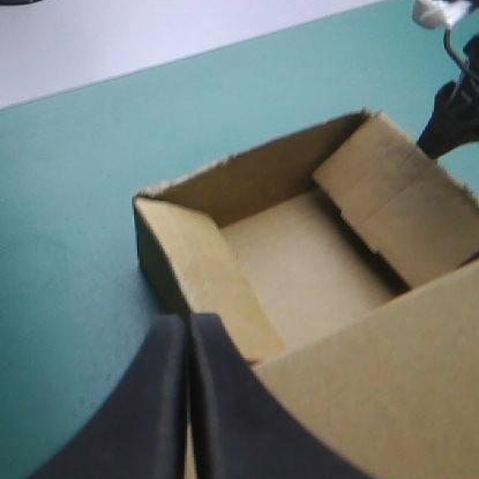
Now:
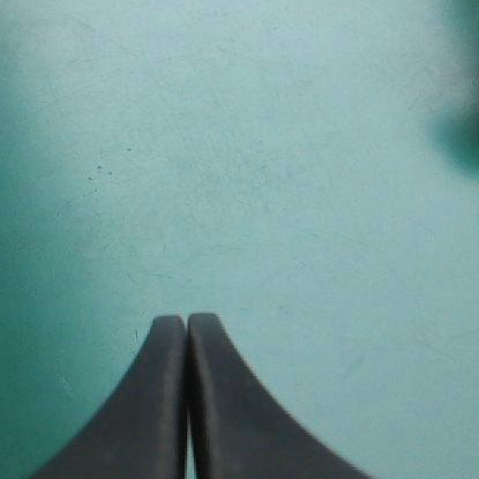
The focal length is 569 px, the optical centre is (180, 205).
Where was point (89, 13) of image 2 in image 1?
[57, 231]
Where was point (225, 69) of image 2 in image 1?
hidden
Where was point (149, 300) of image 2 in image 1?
out of view
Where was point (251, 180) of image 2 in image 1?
hidden
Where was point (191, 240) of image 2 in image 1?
hidden
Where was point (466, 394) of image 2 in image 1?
out of view
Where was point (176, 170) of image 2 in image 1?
hidden
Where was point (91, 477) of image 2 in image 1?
on the gripper
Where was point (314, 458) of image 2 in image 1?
on the gripper
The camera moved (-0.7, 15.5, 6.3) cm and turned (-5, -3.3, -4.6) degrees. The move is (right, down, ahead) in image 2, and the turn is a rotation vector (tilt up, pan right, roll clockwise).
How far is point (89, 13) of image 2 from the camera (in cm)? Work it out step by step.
Match in image 1: (57, 231)
Lens distortion: small
Without the rotation = (57, 231) rotated by (5, 3.3, 4.6) degrees = (91, 173)
Parallax in y = 173 − 13 = 160 px
Pixels from centre = 173 − 205 = -32 px
Depth = (focal length × move down − pixels from centre × move ahead) ÷ parallax = (569 × 15.5 − (-32) × 6.3) ÷ 160 = (8819.5 − (-201.6)) ÷ 160 = 9021.1 ÷ 160 = 56.4 cm
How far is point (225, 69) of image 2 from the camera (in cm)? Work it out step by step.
Match in image 1: hidden, so can't triangulate
Depth ≈ 52.7 cm
